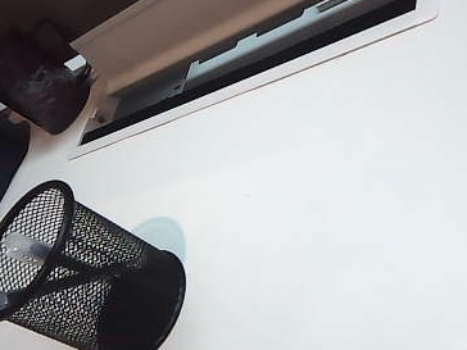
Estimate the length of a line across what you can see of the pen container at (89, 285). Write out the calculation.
Actual span: about 7.9 cm
Edges: (60, 341), (103, 216)
Span in the image = sqrt((103 - 60)^2 + (341 - 216)^2) = 132 px
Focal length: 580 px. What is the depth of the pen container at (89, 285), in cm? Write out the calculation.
Depth = focal length * actual span / span in the image = 580 * 7.9 / 132 = 34.7 cm
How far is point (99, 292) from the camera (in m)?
0.343
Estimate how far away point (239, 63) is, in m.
0.481
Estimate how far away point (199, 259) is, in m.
0.385
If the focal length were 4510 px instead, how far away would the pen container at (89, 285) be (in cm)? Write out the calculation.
Depth = focal length * actual span / span in the image = 4510 * 7.9 / 132 = 269.9 cm
